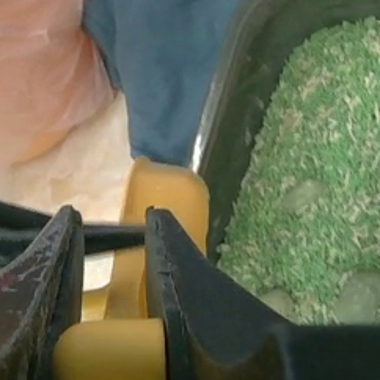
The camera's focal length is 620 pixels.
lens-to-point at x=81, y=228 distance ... 13.8 centimetres
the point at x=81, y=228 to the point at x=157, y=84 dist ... 34.2 centimetres
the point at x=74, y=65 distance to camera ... 49.3 centimetres
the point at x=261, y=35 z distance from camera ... 39.6 centimetres
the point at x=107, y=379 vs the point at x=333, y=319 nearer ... the point at x=107, y=379
